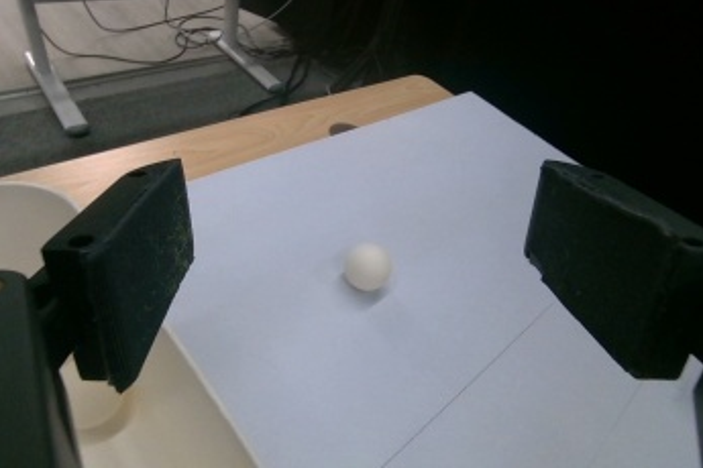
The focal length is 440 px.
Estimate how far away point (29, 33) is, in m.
1.485
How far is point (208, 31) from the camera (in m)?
2.152
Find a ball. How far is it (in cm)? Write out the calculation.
Position in the image: (369, 265)
Endpoints: (366, 243), (366, 291)
Size in pixels = 291 - 243 = 48 px
Real size ≈ 4.0 cm
Depth = focal length × real size / size in pixels = 440 × 4.0 / 48 = 36.7 cm
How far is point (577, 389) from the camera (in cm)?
35.9
